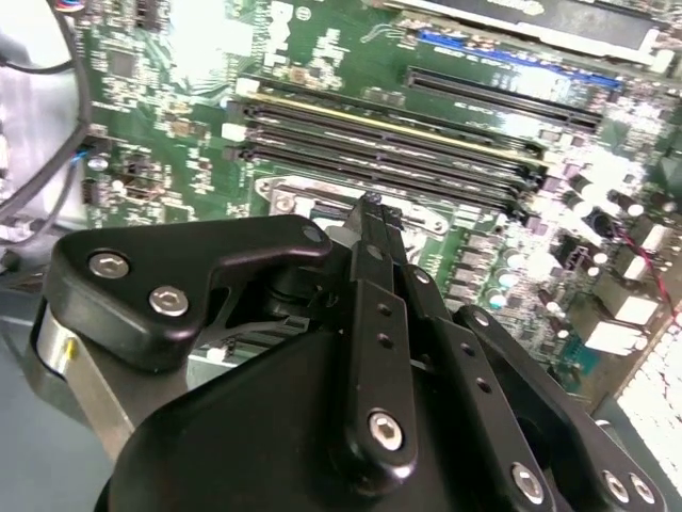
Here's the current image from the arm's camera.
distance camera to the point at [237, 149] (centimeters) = 19.5
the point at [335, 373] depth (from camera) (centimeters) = 7.8
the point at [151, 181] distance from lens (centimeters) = 22.3
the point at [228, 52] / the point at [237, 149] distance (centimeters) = 4.4
